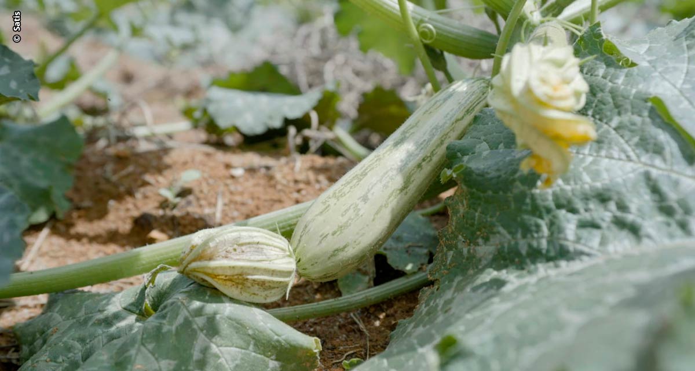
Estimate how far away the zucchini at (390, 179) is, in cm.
88.3
